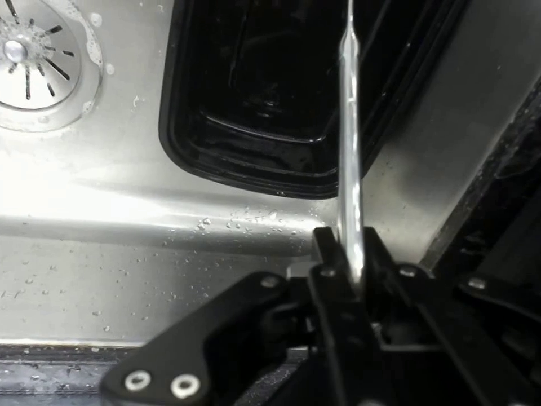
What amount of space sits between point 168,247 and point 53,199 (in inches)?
3.87

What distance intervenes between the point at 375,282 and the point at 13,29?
0.289 metres

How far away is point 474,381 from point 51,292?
11.38 inches

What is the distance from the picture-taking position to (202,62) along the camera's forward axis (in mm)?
282

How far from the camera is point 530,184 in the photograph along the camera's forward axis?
19.6cm

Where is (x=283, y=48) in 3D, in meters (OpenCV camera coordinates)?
(0.009, -0.107, 0.288)

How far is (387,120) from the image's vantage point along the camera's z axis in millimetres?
296

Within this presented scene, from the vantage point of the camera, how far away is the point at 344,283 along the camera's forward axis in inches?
4.70

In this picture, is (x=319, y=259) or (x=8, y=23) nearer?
(x=319, y=259)

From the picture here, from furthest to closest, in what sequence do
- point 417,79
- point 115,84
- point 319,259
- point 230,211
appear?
1. point 230,211
2. point 115,84
3. point 417,79
4. point 319,259

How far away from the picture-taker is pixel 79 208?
33.8cm

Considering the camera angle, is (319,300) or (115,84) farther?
(115,84)

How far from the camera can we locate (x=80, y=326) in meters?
0.276

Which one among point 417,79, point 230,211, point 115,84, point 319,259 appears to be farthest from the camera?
point 230,211

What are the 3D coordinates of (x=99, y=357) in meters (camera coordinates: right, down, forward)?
(-0.110, 0.099, 0.266)

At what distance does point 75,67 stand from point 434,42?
24.5 cm

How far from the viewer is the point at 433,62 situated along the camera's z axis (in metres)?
0.268

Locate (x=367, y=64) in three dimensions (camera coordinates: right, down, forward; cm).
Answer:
(6.8, -9.8, 29.3)

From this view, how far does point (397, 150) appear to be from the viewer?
11.97 inches

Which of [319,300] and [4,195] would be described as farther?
[4,195]

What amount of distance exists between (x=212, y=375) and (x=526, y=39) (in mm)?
209

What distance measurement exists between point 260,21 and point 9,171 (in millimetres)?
223

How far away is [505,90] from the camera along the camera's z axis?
0.680 feet
